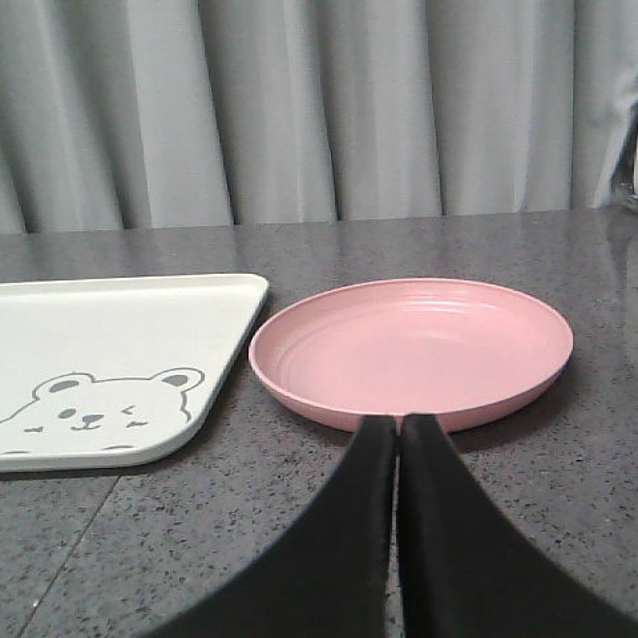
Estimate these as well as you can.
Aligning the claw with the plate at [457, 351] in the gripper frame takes 4.1 cm to the right and 11.6 cm down.
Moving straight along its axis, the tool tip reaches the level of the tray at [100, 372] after 28.7 cm.
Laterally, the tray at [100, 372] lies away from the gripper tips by 19.2 cm to the left.
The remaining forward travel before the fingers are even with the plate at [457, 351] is 29.1 cm.
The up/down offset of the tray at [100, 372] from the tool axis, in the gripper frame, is 12.8 cm down.
